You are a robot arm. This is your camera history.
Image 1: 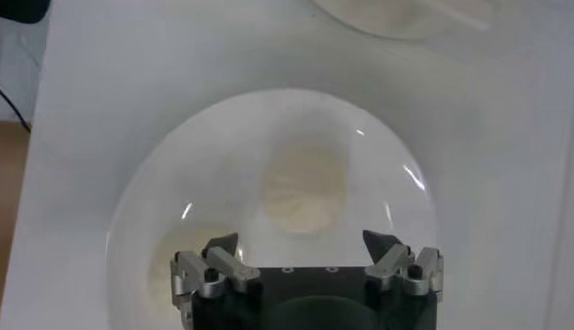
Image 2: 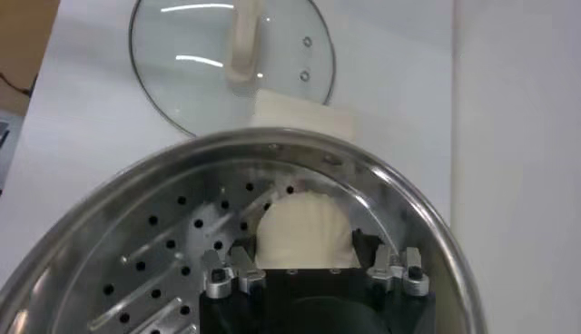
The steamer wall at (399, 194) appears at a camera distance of 21.4 cm.
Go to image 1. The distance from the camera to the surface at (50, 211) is 24.9 cm.
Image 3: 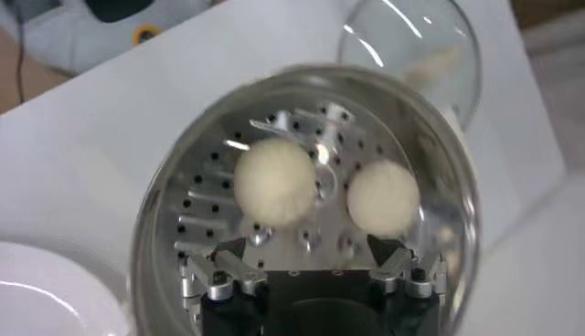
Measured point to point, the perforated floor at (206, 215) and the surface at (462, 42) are 53.7 cm apart.
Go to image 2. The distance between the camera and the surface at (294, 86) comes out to 43.3 cm.
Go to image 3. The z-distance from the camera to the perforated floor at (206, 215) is 26.9 cm.
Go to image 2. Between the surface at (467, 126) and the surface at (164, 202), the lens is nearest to the surface at (164, 202).
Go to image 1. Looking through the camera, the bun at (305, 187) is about 29.5 cm away.
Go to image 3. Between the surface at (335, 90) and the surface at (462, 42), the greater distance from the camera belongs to the surface at (462, 42).
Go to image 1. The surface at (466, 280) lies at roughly 34.9 cm from the camera.
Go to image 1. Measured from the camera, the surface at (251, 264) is 28.7 cm away.
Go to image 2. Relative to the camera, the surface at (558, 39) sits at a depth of 37.5 cm.
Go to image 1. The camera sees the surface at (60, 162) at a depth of 25.0 cm.
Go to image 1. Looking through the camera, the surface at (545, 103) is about 37.3 cm away.
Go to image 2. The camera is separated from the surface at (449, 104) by 50.5 cm.
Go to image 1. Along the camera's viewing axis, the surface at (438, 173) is 33.7 cm out.
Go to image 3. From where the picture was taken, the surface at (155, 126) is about 38.4 cm away.
